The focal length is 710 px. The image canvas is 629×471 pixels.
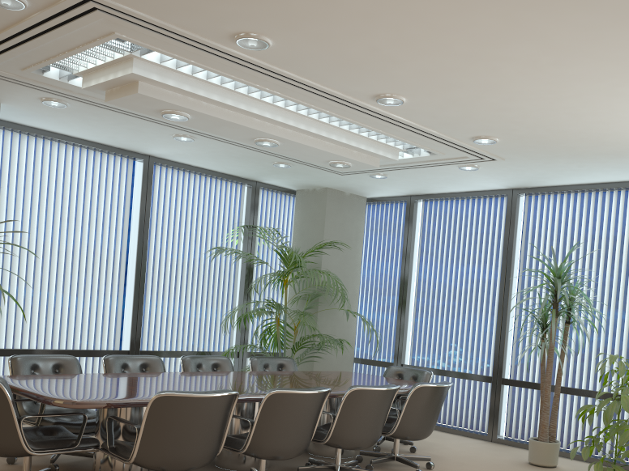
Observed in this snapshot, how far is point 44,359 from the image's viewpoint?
6.05m

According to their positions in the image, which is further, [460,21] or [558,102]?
[558,102]

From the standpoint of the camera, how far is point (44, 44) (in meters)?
4.95

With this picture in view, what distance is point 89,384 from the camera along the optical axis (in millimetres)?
5163

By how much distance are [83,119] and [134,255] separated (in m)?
1.89

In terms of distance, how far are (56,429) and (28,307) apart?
106 inches

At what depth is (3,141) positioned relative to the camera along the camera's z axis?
7.43 m

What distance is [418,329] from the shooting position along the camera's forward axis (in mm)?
9379

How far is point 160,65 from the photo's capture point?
517 cm

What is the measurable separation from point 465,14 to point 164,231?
18.2 feet

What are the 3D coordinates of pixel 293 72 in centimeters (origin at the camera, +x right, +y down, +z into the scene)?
(-14, -111, 507)

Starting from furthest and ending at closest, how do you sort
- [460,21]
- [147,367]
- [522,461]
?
[522,461], [147,367], [460,21]

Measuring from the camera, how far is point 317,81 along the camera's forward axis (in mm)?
5222

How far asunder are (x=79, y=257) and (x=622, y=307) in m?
5.91

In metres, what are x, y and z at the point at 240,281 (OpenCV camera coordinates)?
(-0.98, 0.61, 9.46)

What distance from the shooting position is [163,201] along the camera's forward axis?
8.73 metres

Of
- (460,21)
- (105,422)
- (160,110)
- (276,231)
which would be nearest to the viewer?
(460,21)

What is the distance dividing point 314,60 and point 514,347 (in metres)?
4.95

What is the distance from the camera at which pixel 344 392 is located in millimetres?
5991

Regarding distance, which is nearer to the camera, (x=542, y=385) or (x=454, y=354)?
(x=542, y=385)

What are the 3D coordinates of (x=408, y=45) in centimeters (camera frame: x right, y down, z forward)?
(56, -112, 440)

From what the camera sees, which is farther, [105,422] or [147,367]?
[147,367]

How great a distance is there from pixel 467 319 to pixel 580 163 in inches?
104
